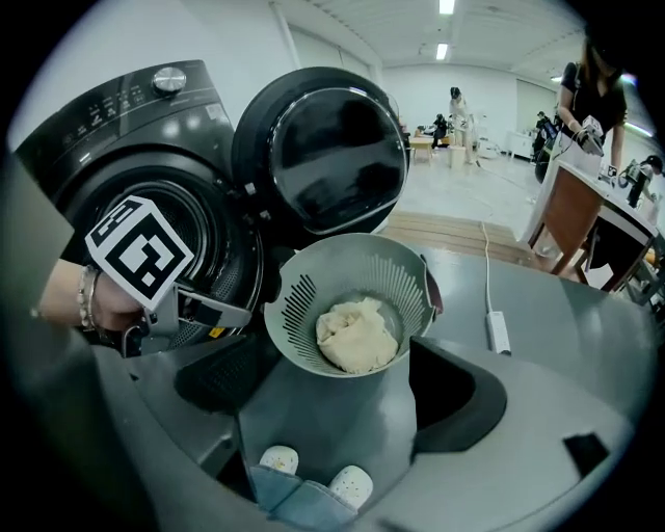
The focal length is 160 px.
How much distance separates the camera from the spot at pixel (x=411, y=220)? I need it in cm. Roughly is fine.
112 centimeters
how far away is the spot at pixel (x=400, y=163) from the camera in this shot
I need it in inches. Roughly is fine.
14 inches
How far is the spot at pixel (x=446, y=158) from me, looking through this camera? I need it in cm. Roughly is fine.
275 centimeters
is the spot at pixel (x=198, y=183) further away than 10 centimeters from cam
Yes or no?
yes
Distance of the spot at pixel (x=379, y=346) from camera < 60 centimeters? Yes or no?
yes
